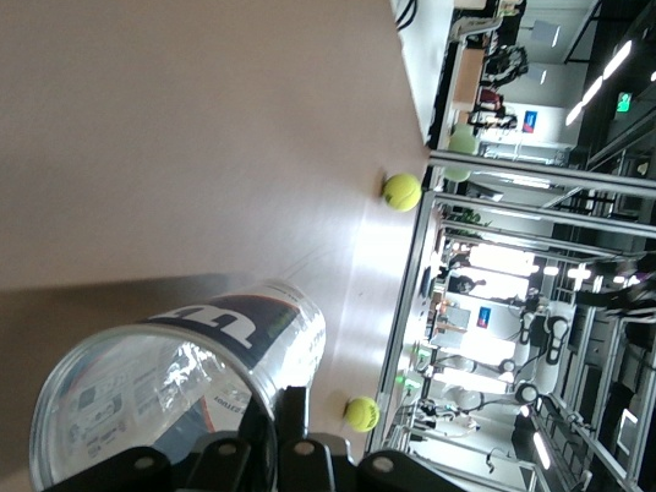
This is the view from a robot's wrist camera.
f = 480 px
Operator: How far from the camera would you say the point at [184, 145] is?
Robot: About 25.3 cm.
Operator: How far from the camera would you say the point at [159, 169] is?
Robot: About 23.7 cm.
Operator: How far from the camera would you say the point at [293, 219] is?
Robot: About 44.5 cm.
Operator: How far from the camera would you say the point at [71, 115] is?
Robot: About 17.7 cm.
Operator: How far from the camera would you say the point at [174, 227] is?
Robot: About 25.8 cm.
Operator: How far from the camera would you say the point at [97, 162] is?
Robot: About 19.5 cm.
